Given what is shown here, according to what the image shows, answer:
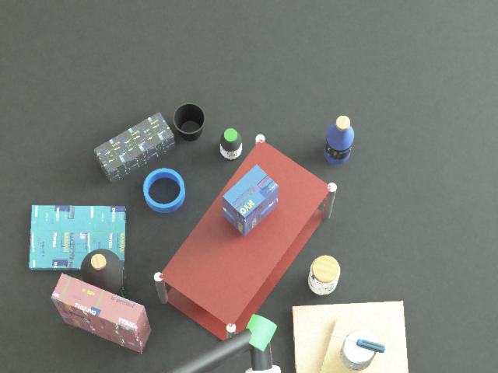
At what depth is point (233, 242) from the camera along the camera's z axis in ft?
11.242

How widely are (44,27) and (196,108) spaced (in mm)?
434

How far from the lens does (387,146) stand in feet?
12.279

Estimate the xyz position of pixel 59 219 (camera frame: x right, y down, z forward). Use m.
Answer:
(-0.430, 0.075, 3.671)

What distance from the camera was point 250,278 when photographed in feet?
11.175

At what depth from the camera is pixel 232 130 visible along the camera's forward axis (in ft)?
11.857

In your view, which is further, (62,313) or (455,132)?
(455,132)

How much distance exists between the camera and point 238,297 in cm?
339.6

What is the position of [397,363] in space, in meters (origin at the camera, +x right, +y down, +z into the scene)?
(0.328, 0.391, 3.577)

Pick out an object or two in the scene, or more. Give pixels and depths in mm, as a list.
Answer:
- jar (324,275): 3521 mm

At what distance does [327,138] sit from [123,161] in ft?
1.507

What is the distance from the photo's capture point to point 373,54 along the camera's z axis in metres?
3.802

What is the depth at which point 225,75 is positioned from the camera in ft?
12.419

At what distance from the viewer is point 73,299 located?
3.351m

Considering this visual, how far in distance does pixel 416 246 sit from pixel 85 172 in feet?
2.553

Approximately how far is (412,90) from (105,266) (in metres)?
0.886
